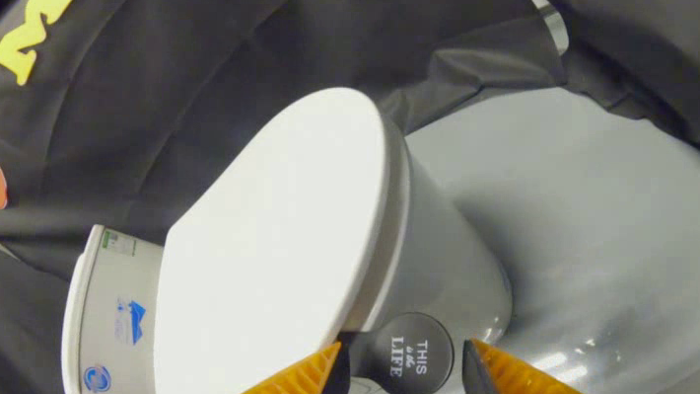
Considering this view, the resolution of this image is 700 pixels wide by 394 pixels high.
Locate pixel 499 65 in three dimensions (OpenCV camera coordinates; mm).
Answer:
(404, -445, 765)

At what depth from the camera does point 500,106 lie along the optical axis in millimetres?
748

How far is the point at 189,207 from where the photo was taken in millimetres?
1078

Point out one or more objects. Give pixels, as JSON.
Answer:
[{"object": "lid", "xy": [274, 252]}]

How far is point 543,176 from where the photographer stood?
0.558 meters

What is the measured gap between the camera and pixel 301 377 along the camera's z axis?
0.344ft

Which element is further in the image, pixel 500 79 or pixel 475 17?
pixel 500 79

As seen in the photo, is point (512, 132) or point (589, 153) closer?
point (589, 153)

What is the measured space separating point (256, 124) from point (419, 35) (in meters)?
0.566

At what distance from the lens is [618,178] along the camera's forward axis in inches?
17.38

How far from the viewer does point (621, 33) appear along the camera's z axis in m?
0.286

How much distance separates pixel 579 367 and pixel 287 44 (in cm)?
103.6

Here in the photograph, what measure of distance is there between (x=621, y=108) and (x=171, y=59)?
3.696 ft

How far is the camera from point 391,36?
78.6cm

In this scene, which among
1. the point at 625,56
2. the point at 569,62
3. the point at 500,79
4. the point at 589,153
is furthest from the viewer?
the point at 500,79

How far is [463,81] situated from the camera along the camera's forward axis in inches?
33.40

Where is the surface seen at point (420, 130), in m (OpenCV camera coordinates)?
(0.191, -0.215, 0.860)

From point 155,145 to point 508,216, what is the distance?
100.1 cm
